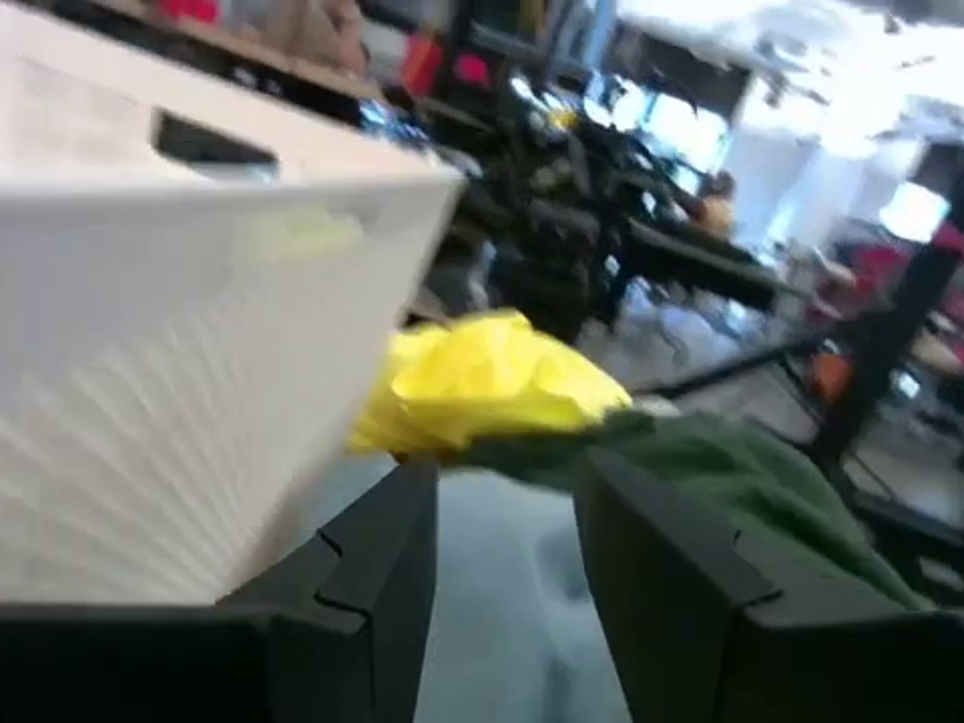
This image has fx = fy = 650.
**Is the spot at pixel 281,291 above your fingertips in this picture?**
Yes.

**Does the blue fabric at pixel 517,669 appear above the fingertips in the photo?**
No.

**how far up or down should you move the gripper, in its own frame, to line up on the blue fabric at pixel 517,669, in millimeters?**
Down by 98 millimeters.

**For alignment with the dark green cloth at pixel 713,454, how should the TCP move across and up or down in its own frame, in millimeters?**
Right by 155 millimeters, down by 132 millimeters.

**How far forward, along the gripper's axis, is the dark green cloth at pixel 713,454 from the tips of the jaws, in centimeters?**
26.3 centimeters.

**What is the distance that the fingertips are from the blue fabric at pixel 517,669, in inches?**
4.5 inches.

